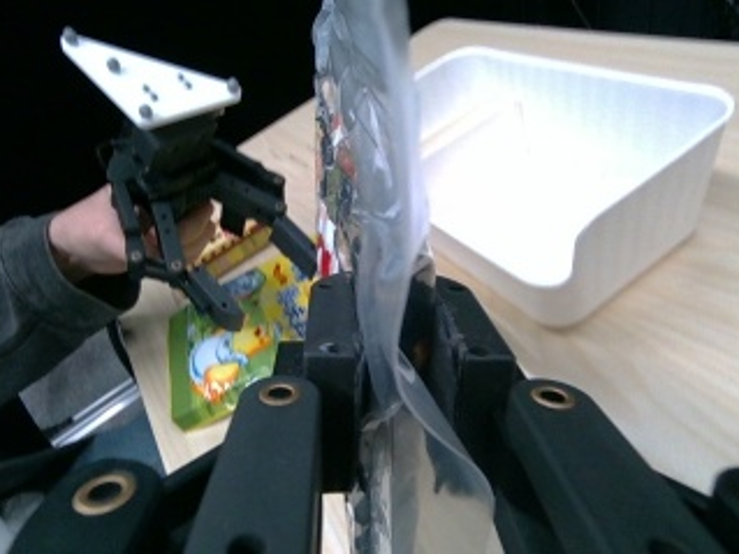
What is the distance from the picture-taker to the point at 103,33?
987 mm

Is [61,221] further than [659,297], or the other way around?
[61,221]

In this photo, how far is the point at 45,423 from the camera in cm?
135.6

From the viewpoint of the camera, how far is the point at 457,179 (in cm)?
41.2

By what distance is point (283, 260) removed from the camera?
1.457 feet

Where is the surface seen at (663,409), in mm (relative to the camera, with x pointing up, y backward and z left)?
(-68, -268, -150)

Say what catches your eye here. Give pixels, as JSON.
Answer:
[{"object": "film", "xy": [390, 346]}]

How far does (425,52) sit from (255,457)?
2.407 ft

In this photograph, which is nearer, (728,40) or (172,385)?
(172,385)

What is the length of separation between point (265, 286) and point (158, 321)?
0.422 ft

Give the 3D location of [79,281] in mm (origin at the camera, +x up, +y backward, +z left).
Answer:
(-4, -406, 243)

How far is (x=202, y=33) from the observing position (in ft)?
3.56

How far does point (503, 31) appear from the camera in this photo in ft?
2.16

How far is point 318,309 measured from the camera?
0.09 meters

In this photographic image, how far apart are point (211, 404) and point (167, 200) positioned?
0.491 feet

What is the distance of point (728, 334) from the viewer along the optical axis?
0.937 ft

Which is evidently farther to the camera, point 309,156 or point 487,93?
point 309,156

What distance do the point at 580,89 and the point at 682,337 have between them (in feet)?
0.59
